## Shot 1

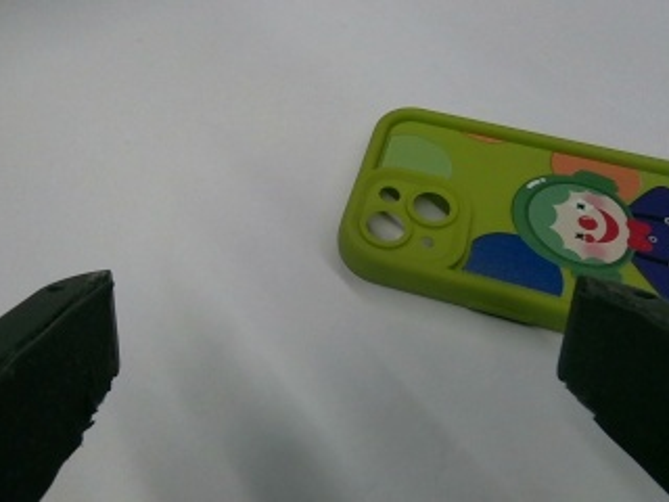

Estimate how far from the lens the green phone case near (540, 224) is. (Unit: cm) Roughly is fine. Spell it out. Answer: fifteen centimetres
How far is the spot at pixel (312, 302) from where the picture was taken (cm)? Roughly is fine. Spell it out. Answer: fifteen centimetres
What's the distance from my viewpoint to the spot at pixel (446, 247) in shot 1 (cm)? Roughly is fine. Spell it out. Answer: fifteen centimetres
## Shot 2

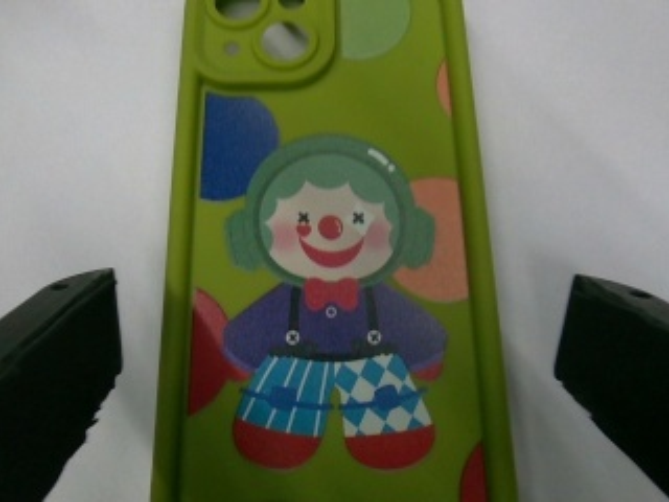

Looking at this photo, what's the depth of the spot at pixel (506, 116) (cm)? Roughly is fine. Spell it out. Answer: thirteen centimetres
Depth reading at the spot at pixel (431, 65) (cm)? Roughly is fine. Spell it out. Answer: twelve centimetres
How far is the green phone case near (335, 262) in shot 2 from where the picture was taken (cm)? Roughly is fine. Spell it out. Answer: ten centimetres
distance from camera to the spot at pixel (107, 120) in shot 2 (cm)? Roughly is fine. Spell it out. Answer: twelve centimetres
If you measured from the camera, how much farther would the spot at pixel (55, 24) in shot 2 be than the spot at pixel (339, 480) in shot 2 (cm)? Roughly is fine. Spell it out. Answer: four centimetres
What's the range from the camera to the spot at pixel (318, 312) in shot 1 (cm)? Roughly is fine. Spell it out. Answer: fifteen centimetres
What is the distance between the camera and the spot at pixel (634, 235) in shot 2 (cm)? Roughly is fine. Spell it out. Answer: twelve centimetres
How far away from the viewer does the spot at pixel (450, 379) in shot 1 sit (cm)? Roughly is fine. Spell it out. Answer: fourteen centimetres
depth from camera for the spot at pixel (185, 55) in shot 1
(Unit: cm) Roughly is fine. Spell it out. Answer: twenty-two centimetres
